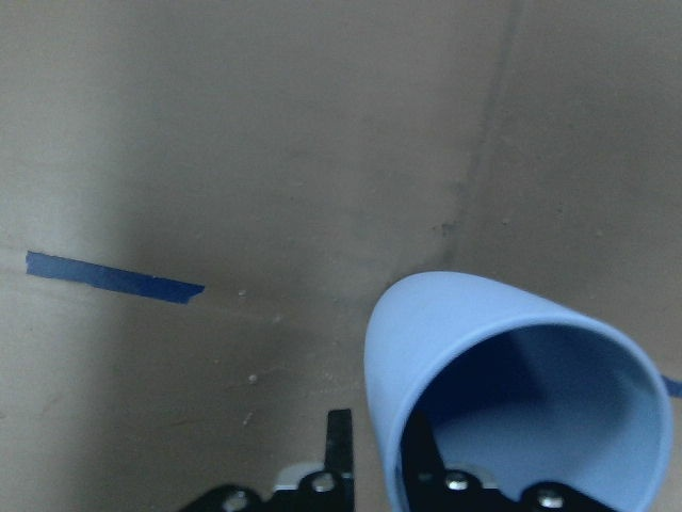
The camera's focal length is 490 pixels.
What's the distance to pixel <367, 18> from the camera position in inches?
8.0
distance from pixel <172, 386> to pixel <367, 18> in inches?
7.1
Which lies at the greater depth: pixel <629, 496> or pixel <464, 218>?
pixel <464, 218>
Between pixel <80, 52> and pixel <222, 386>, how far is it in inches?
6.0
